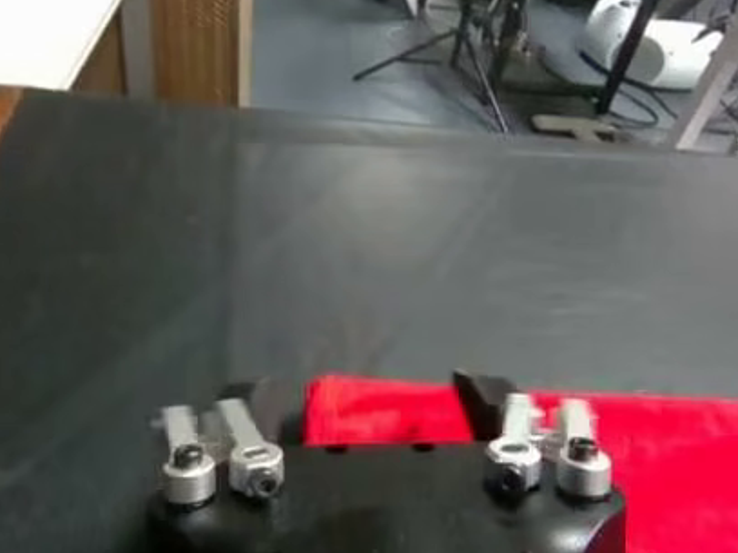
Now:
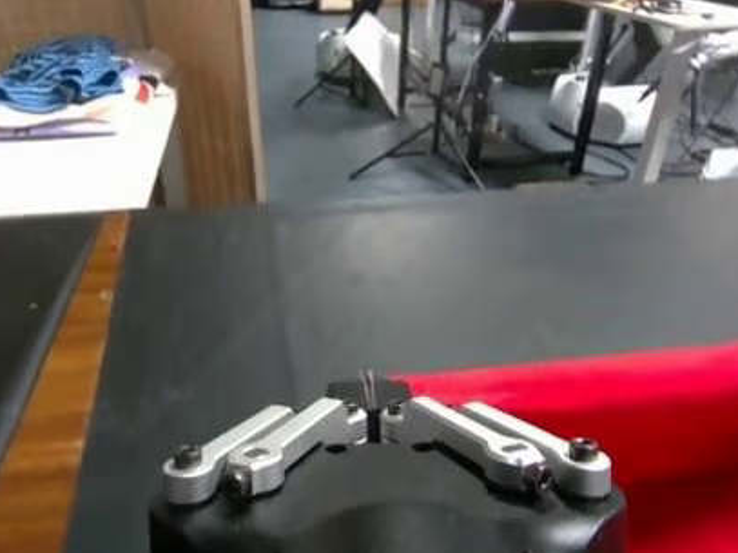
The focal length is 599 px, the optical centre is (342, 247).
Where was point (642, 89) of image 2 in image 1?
[699, 28]
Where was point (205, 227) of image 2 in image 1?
[135, 134]
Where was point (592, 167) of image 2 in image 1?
[619, 108]
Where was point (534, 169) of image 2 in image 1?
[556, 100]
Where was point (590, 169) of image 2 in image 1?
[617, 110]
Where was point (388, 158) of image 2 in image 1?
[399, 63]
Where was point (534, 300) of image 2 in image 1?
[643, 342]
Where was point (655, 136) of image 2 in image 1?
[709, 86]
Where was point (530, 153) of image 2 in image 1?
[554, 81]
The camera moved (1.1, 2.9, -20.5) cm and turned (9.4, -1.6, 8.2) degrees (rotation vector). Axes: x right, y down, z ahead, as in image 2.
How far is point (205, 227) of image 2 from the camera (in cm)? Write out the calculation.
Same point in image 1: (135, 134)
Lens distortion: small
Corrected for the turn = (135, 134) rotated by (-9.4, 1.6, -8.2) degrees = (149, 262)
Shift in x = 149 − 205 = -56 px
Pixels from centre = 149 − 342 = -193 px
Depth = (focal length × move right − pixels from centre × move ahead) ÷ shift = (599 × 1.1 − (-193) × (-20.5)) ÷ (-56) = (658.9 − 3956.5) ÷ (-56) = -3297.6 ÷ (-56) = 58.9 cm
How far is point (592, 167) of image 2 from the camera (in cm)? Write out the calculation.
Same point in image 1: (619, 108)
Lens distortion: small
Corrected for the turn = (619, 108) rotated by (-9.4, 1.6, -8.2) degrees = (616, 169)
Shift in x = 616 − 592 = 24 px
Pixels from centre = 616 − 342 = 274 px
Depth = (focal length × move right − pixels from centre × move ahead) ÷ shift = (599 × 1.1 − 274 × (-20.5)) ÷ 24 = (658.9 − (-5617)) ÷ 24 = 6275.9 ÷ 24 = 261.5 cm
